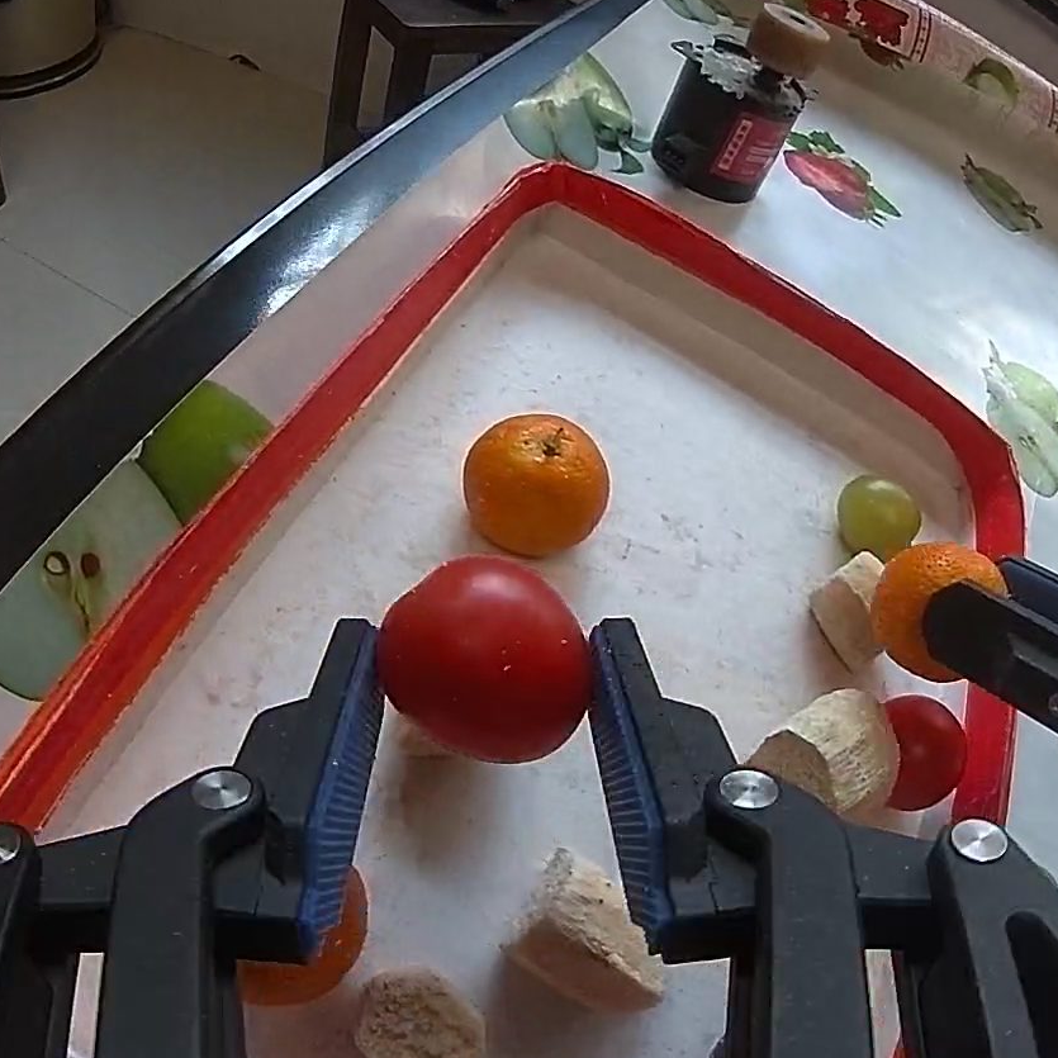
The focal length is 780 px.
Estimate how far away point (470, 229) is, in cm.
22.3
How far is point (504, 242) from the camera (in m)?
0.256
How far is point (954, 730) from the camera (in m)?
0.166
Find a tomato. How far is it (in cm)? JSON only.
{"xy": [484, 658], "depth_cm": 10.9}
